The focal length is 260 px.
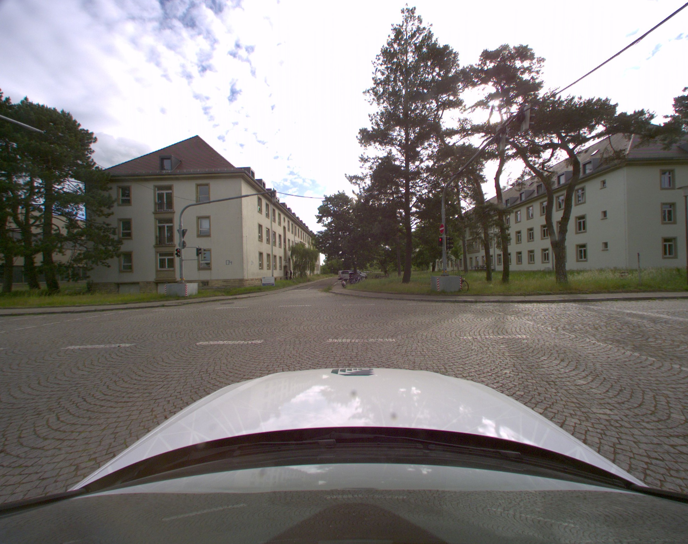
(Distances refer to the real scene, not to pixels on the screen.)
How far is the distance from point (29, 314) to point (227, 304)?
909 centimetres

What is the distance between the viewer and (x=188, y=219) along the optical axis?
2709cm

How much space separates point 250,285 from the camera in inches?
1132

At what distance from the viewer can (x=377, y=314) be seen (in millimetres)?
8847

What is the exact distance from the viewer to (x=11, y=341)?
6585 millimetres

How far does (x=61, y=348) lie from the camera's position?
576 cm

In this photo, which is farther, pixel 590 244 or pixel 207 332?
pixel 590 244

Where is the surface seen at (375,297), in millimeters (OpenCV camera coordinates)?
(1610, 1605, 15800)

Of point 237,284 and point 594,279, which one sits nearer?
point 594,279

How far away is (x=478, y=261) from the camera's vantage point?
5828cm

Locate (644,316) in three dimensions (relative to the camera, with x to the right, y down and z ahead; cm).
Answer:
(857, 132, 747)

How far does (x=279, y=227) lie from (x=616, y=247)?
4232 centimetres

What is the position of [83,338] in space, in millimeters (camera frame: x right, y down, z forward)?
(-6978, 1754, 6774)

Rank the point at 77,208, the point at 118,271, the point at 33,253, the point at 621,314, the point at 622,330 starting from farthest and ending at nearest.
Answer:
the point at 118,271, the point at 77,208, the point at 33,253, the point at 621,314, the point at 622,330

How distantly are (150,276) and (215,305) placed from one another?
1929 cm

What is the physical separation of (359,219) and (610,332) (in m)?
17.2

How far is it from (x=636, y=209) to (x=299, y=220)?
177 ft

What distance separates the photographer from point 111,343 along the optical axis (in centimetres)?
614

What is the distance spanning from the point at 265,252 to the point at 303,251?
12.5 m

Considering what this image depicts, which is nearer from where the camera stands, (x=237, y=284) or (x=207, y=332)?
(x=207, y=332)

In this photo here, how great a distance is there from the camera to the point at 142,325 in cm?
818

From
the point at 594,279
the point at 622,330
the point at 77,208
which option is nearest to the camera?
the point at 622,330

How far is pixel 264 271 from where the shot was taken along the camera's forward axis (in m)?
33.5
